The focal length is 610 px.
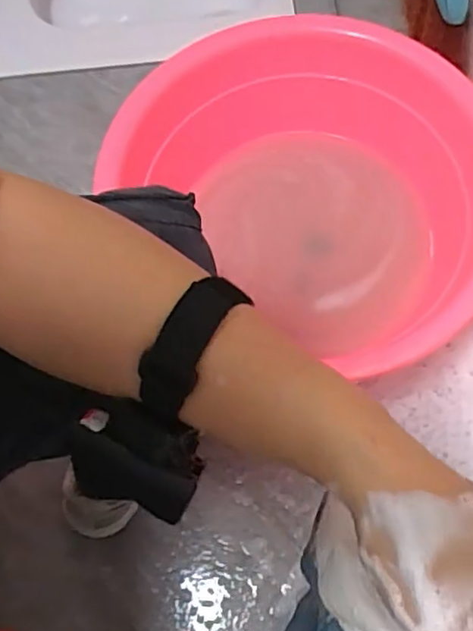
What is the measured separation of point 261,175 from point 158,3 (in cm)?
52.8

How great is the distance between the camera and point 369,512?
0.853 feet

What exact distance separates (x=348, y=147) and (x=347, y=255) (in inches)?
6.30

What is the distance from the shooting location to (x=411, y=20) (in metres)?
0.894

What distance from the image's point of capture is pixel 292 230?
0.890 metres

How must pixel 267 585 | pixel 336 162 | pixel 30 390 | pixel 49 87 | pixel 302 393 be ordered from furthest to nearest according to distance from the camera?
1. pixel 49 87
2. pixel 336 162
3. pixel 267 585
4. pixel 30 390
5. pixel 302 393

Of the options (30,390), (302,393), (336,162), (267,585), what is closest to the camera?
(302,393)

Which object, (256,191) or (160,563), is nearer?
(160,563)

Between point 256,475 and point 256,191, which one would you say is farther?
point 256,191

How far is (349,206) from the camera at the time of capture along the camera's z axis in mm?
877

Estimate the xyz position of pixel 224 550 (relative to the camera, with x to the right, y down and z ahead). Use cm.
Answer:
(-1.4, 28.9, 75.4)

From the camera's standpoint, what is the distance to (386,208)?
2.802 ft

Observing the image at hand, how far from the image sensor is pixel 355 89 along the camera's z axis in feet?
2.745

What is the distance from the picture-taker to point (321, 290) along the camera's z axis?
2.819ft

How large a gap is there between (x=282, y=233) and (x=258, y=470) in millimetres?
341

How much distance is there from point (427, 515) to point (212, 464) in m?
0.545

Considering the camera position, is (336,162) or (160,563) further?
(336,162)

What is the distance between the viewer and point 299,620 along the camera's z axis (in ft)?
1.306

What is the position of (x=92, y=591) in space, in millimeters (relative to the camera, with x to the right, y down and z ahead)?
(-174, 333, 750)

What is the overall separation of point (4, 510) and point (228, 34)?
0.672 metres

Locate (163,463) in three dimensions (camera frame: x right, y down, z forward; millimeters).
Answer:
(-35, 71, 296)

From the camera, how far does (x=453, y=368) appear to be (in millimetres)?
807

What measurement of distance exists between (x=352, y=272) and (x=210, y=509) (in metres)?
0.372
